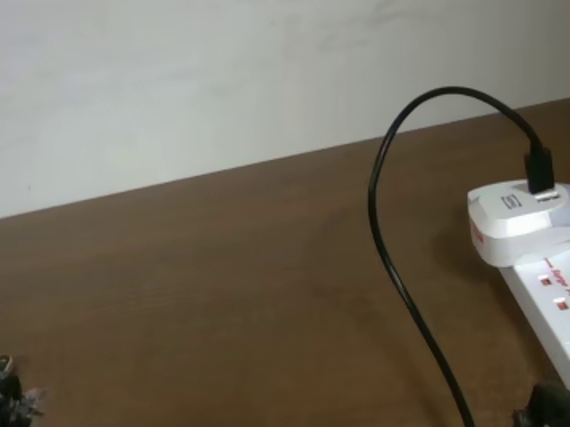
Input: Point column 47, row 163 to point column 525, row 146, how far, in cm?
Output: Straight line: 55.0 centimetres.
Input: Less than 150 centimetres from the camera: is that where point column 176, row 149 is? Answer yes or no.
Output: Yes
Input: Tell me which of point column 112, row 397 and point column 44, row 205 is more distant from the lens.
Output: Point column 44, row 205 is further.
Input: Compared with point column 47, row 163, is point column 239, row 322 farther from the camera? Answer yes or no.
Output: No
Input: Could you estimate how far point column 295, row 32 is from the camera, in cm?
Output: Somewhere near 57.0 centimetres.
